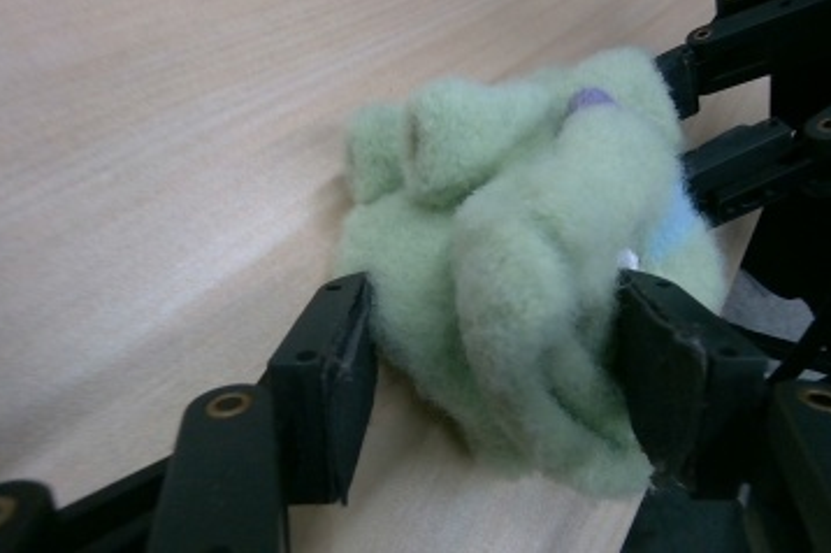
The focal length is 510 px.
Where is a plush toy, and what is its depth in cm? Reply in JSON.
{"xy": [514, 175], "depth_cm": 9.3}
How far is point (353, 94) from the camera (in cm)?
13.7
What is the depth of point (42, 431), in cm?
8.2
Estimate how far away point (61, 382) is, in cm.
8.5
